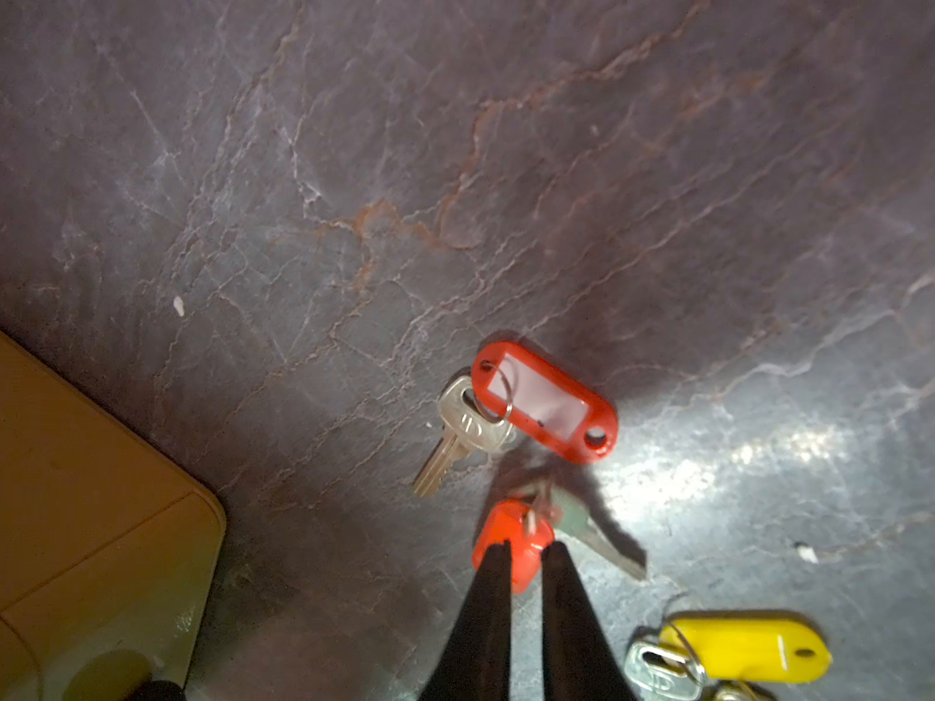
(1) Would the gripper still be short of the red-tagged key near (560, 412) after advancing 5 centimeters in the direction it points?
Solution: no
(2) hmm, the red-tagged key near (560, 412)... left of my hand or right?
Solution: right
